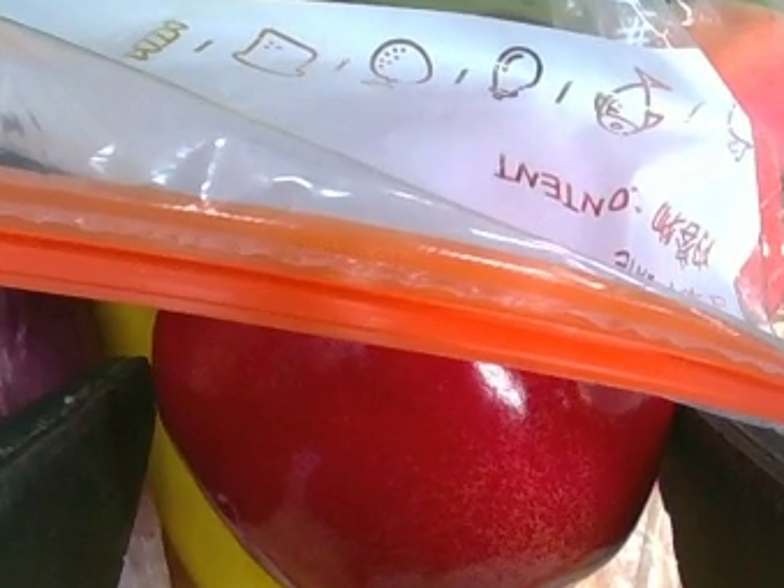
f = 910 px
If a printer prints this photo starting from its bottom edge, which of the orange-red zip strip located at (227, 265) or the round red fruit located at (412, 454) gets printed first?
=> The round red fruit.
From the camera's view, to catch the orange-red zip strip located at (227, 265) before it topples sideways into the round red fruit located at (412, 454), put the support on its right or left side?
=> Right.
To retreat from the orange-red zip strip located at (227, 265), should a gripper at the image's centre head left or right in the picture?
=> Right.
